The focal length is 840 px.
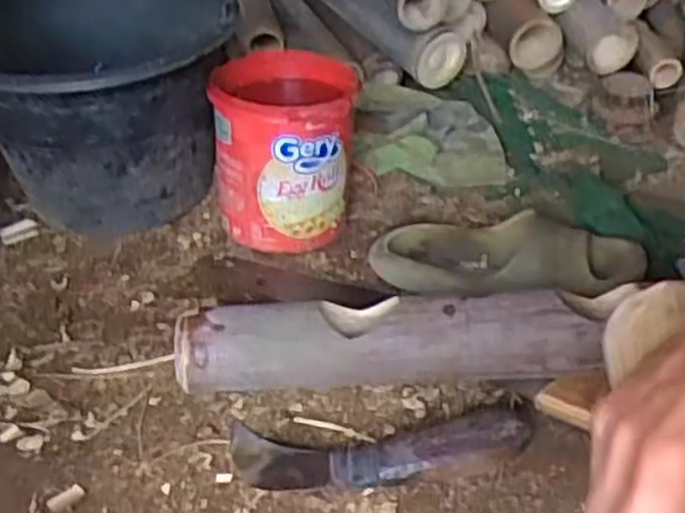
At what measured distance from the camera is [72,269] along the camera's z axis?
0.798 metres

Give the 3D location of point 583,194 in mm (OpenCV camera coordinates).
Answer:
(256, -66, 889)

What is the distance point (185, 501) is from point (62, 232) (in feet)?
1.181

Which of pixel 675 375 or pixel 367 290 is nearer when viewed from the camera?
pixel 675 375

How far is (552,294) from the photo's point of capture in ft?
2.083

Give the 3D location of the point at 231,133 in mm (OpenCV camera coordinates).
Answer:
(-100, -111, 751)

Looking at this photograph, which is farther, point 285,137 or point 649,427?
point 285,137

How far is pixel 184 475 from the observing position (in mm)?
607

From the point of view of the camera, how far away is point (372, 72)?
1.046 m

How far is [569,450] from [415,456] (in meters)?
0.131

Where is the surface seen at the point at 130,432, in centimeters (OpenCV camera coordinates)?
(-16.1, 13.4, 63.5)

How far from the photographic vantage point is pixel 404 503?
1.915 feet

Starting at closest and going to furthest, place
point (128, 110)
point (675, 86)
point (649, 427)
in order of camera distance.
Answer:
point (649, 427) < point (128, 110) < point (675, 86)

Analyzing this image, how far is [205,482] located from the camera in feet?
1.970

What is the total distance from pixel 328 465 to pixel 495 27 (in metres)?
0.711

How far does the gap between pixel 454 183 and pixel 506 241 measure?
4.95 inches

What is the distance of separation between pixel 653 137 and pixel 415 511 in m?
0.629

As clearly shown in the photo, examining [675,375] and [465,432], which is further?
[465,432]

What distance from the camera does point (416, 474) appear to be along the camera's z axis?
0.584 meters

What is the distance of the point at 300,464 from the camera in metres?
0.593

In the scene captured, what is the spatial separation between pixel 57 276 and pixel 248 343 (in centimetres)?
26.3

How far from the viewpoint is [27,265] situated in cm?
80.2

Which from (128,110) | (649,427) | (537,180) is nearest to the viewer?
(649,427)
